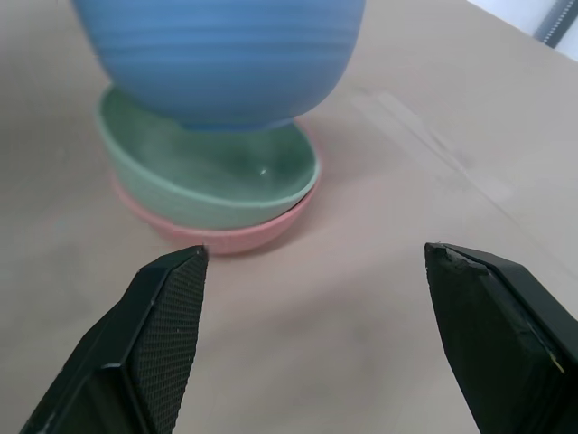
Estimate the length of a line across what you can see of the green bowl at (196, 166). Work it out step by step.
Physical size ≈ 11.3 cm
Edges: (106, 148), (310, 189)
Apparent size = √((310 − 106)² + (189 − 148)²) = 208 px
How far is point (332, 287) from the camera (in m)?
0.241
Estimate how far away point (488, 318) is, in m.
0.069
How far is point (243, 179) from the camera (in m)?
0.265
